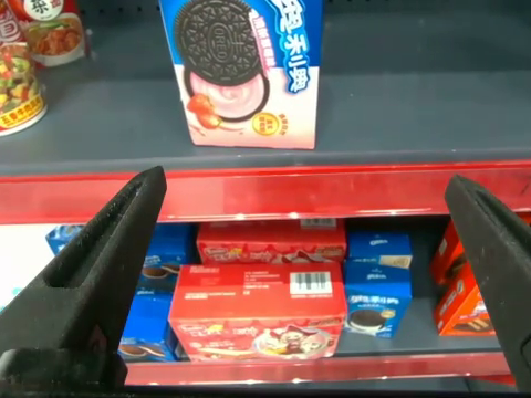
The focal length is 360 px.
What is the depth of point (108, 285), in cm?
8.4
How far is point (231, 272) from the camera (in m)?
0.499
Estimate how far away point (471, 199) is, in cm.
10.5
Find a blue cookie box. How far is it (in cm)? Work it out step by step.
Location: (376, 248)
Endpoints: (349, 248), (411, 251)
Size in the image = sqrt((411 - 349)^2 + (251 - 248)^2) = 62 px
Physical size: about 8.7 cm
Distance = focal length * physical size / size in the image = 360 * 8.7 / 62 = 50.5 cm
